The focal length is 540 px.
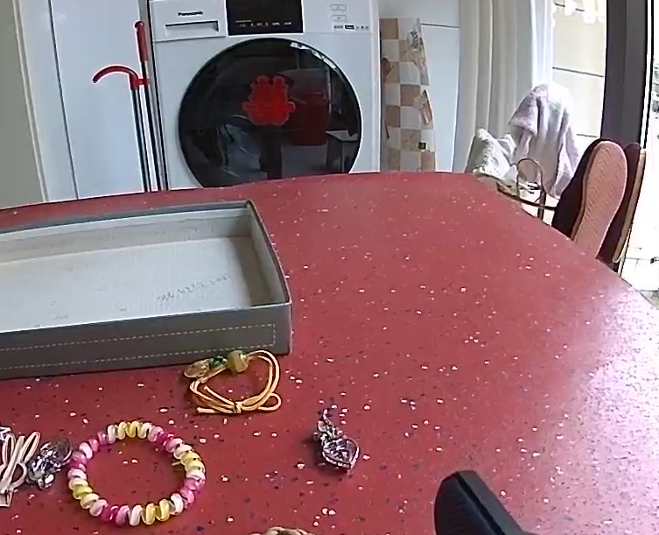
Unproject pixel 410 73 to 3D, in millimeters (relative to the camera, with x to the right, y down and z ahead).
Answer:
(254, -562, 1501)

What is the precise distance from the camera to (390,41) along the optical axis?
1453 millimetres

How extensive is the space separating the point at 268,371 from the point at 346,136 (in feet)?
4.046

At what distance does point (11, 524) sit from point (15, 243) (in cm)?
34.0

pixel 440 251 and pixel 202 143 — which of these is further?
pixel 202 143

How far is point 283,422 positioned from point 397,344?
0.107 m

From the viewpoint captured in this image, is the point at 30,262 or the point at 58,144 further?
the point at 58,144

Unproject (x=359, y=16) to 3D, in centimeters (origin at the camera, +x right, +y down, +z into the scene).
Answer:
(10.9, -67.4, 134.7)

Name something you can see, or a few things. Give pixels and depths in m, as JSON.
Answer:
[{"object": "red speckled table", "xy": [527, 357], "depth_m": 0.347}]

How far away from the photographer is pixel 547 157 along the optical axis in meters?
0.996

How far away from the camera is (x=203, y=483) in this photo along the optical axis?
0.778ft

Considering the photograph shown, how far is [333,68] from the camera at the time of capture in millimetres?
1391

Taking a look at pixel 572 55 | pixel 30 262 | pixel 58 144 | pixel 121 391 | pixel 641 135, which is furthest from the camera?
pixel 572 55

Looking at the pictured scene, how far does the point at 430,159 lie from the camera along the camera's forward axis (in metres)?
1.608

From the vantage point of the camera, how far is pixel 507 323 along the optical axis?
0.387 meters

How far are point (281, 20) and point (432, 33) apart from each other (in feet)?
1.701

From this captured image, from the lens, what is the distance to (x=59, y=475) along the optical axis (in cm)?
23.0

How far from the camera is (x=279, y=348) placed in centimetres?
33.7
